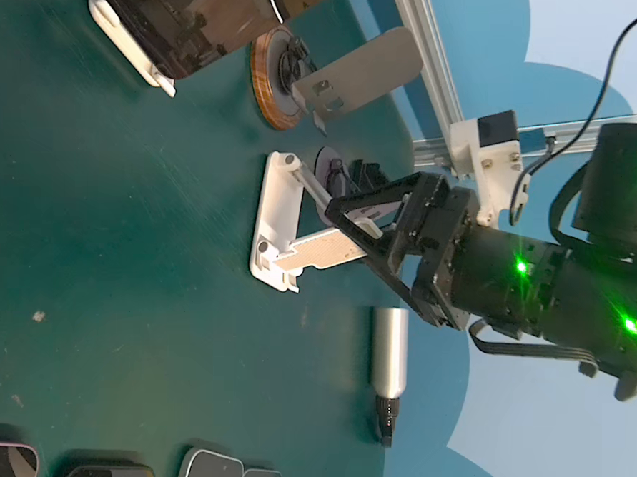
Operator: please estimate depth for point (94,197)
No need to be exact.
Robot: 255 mm
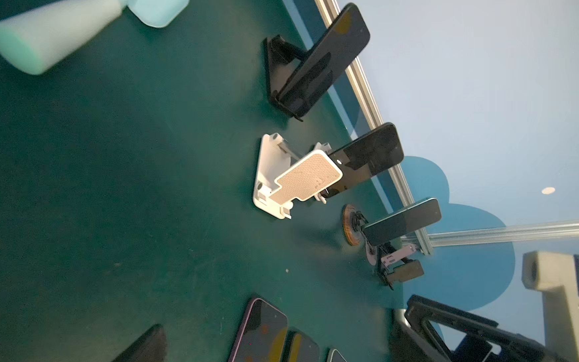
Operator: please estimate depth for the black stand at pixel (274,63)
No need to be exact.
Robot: 392 mm
